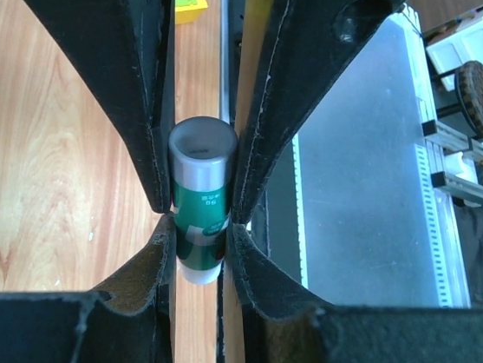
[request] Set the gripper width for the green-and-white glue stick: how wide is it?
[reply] 1.7cm
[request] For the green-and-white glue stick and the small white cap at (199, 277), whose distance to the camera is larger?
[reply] the small white cap
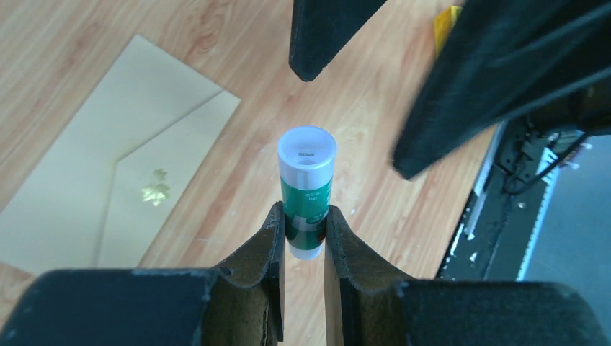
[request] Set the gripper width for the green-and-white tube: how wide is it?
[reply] 1.7cm
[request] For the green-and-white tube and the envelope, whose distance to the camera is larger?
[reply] the envelope
